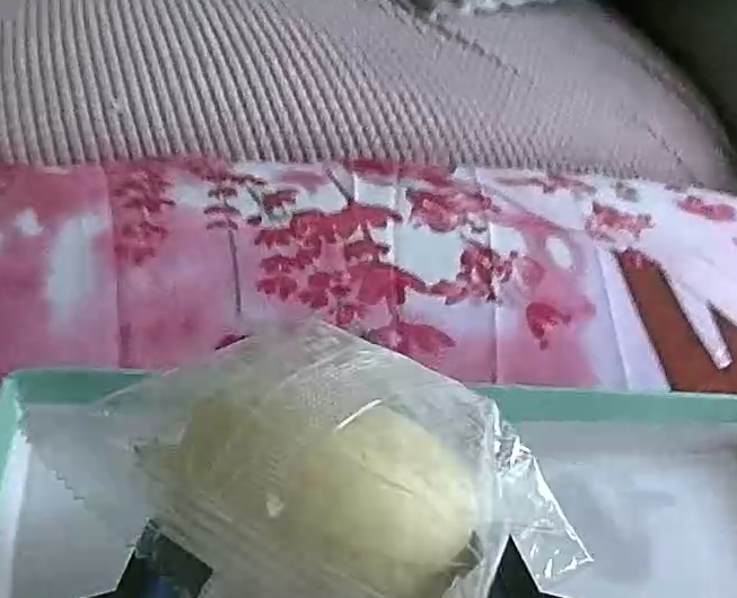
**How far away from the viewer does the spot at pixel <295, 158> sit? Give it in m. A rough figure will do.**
around 0.31 m

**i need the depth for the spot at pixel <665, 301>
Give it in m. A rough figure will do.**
around 0.29 m

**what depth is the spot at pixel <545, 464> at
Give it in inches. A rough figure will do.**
around 8 in

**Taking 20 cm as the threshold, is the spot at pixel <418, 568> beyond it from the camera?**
no

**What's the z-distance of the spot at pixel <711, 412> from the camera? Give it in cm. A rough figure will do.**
around 22 cm

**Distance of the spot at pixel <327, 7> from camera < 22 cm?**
no

